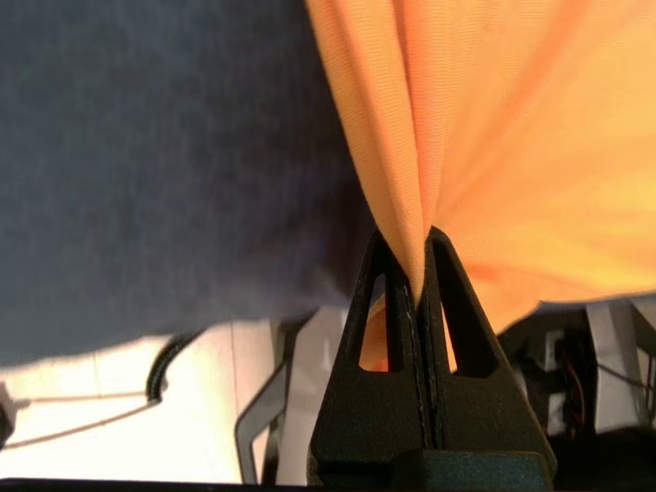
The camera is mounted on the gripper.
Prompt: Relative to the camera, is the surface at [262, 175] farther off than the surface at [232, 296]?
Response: nope

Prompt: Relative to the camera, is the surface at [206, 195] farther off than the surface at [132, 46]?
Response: yep

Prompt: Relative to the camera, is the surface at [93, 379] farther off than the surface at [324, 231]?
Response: yep

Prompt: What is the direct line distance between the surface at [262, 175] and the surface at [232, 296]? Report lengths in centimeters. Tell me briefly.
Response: 4.8 cm or so.

